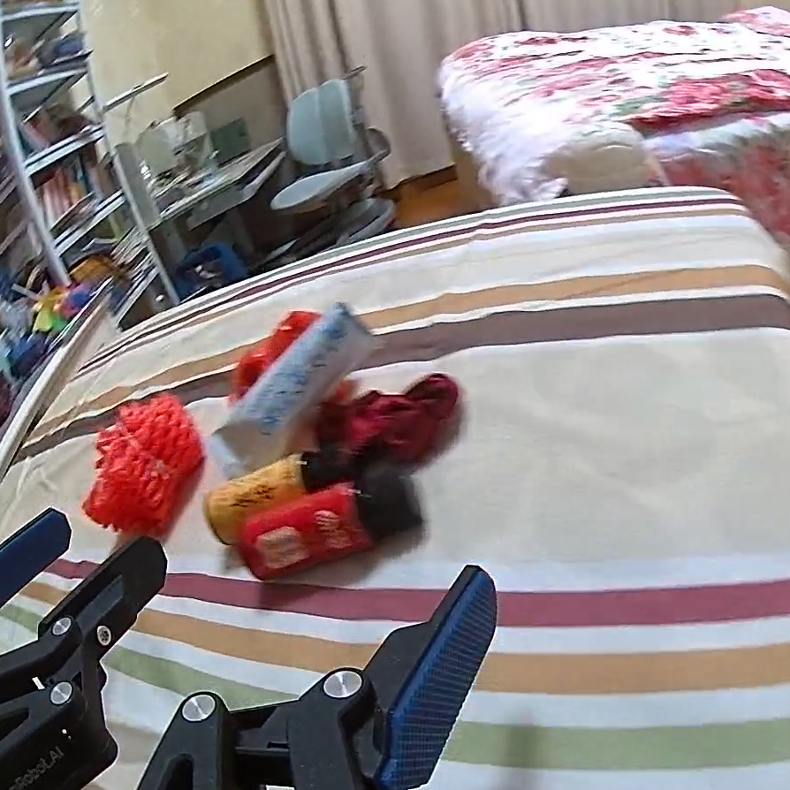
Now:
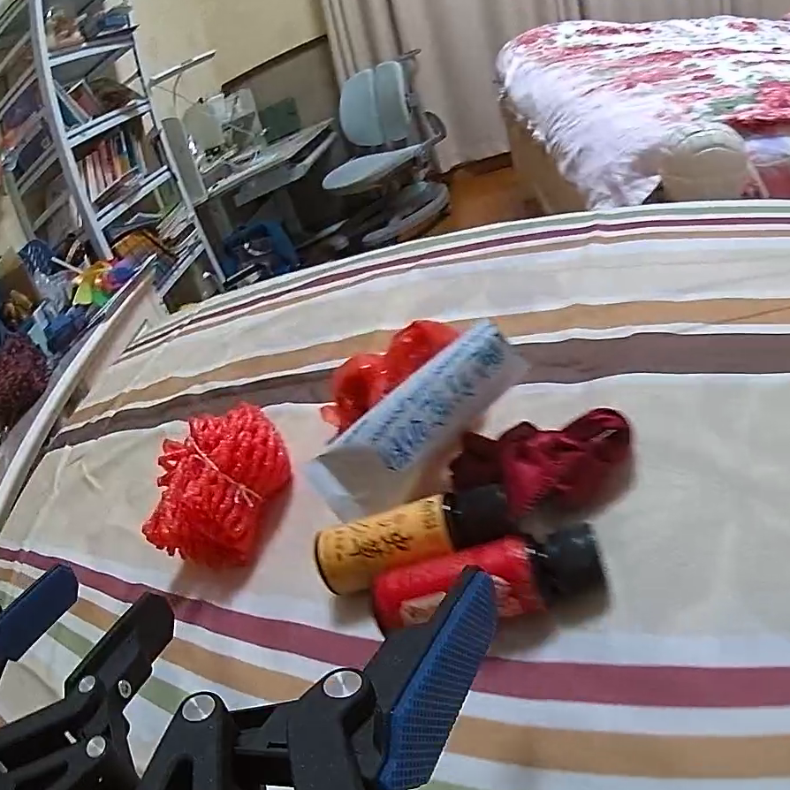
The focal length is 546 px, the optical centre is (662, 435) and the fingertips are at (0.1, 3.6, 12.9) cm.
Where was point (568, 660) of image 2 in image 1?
[388, 586]
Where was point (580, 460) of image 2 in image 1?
[412, 418]
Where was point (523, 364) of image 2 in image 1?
[368, 339]
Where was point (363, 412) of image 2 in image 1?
[248, 390]
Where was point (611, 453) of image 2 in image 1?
[440, 411]
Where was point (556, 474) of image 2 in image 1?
[389, 429]
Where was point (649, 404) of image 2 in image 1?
[487, 371]
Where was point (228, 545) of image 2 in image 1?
[149, 514]
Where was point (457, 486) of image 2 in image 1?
[317, 446]
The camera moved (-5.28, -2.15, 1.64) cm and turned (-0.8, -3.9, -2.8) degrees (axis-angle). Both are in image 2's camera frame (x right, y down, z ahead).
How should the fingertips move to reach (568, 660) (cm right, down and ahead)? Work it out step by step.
Match in image 1: (388, 586)
Lens distortion: too large to triangulate
Depth by eye: about 14.4 cm
Right of the camera: about -2.7 cm
Down from the camera: about 6.4 cm
From the fingertips = (right, down, depth) - fingertips = (-2.7, 6.4, 14.4) - (0.1, 3.6, 12.9) = (-2.8, 2.8, 1.5) cm
Would the fingertips close on that exact spot? no
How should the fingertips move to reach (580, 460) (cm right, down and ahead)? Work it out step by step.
Match in image 1: (412, 418)
Lens distortion: too large to triangulate
Depth by eye: about 17.4 cm
Right of the camera = (x - centre x) * depth / focal length = (580 - 662) * 17.4 / 546 = -2.6 cm
Down from the camera = (y - centre y) * depth / focal length = (460 - 435) * 17.4 / 546 = 0.8 cm
From the fingertips = (right, down, depth) - fingertips = (-2.6, 0.8, 17.4) - (0.1, 3.6, 12.9) = (-2.7, -2.8, 4.5) cm
Would the fingertips close on that exact spot? no
